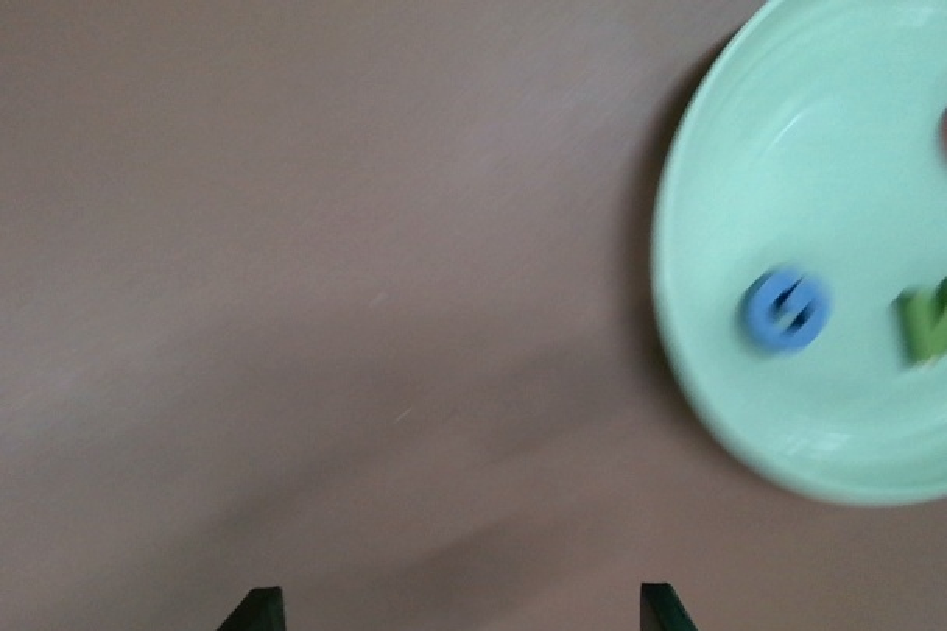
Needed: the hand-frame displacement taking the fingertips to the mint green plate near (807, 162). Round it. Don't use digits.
thirteen centimetres right / thirteen centimetres up / eight centimetres forward
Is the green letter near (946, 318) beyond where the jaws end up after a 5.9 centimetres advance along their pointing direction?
yes
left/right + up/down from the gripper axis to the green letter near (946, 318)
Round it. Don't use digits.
nineteen centimetres right / seven centimetres up
